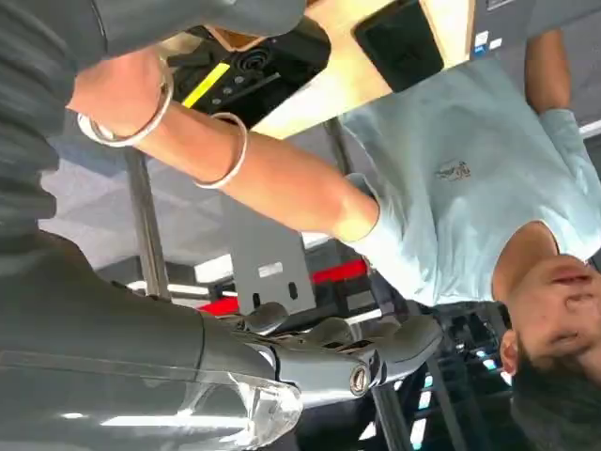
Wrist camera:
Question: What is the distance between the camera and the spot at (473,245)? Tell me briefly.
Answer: Around 60.7 cm.

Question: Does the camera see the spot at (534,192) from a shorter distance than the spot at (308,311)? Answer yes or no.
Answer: yes

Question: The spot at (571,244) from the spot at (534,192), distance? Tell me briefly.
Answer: roughly 10.3 cm

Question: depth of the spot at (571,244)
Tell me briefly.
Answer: About 60.6 cm.

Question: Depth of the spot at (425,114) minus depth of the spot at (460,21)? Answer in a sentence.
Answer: It's 16.4 cm farther away.

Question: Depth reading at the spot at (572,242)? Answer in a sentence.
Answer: Its depth is about 60.7 cm.

